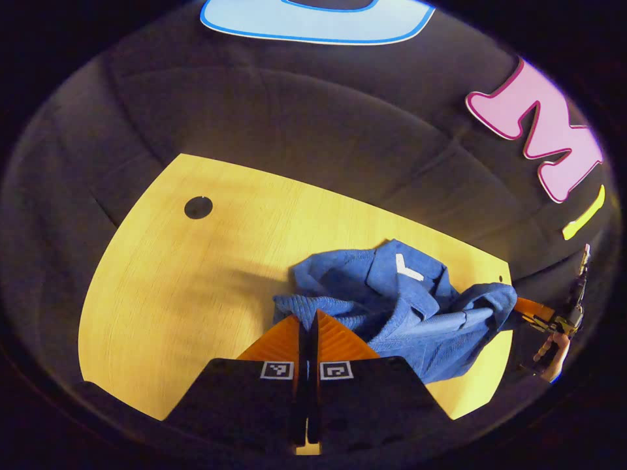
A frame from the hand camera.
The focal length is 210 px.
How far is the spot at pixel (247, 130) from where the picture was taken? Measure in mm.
Estimated at 301mm.
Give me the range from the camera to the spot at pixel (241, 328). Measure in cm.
Somewhere near 26.4cm.
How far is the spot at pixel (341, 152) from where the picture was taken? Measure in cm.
The depth is 32.7cm.
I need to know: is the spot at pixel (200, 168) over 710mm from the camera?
no
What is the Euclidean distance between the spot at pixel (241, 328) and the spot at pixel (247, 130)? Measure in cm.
Best guess: 36.1cm.
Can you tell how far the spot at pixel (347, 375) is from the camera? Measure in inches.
I'd say 2.5in.
